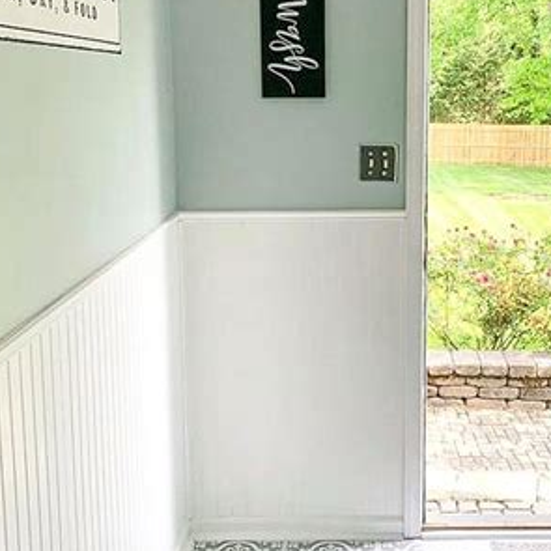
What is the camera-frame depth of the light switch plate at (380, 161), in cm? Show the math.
Edge pixels: (358, 163), (396, 163)
Physical span across the view ≈ 11.6 cm
Span in the image = 396 − 358 = 38 px
Focal length ≈ 840 px
Depth = focal length × physical span / span in the image = 840 × 11.6 / 38 = 256.4 cm
